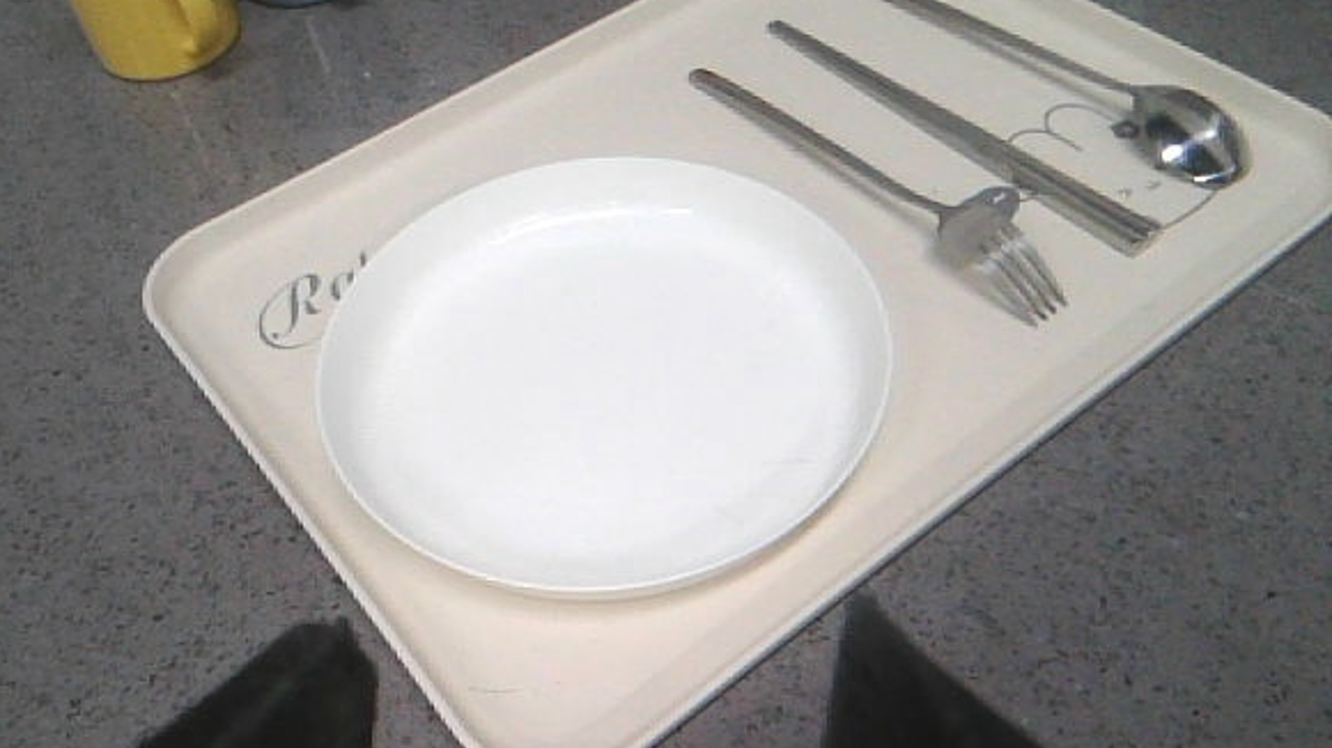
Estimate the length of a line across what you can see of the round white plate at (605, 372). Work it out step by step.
Real span ≈ 18.3 cm
Edge pixels: (318, 377), (887, 377)
Apparent span = 887 − 318 = 569 px
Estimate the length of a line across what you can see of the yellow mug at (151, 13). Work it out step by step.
Real span ≈ 6.7 cm
Edge pixels: (76, 13), (235, 13)
Apparent span = 235 − 76 = 159 px
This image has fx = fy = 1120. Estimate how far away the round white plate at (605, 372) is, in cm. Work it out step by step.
Depth = focal length × real span ÷ apparent span = 1120 × 18.3 ÷ 569 = 36.0 cm
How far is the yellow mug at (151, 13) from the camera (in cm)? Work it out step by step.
Depth = focal length × real span ÷ apparent span = 1120 × 6.7 ÷ 159 = 47.2 cm
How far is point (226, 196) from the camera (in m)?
0.460
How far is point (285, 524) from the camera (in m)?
0.357
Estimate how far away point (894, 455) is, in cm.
35.2
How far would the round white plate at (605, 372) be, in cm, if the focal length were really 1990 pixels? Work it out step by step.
Depth = focal length × real span ÷ apparent span = 1990 × 18.3 ÷ 569 = 64.0 cm
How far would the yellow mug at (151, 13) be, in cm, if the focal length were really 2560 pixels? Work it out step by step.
Depth = focal length × real span ÷ apparent span = 2560 × 6.7 ÷ 159 = 107.9 cm
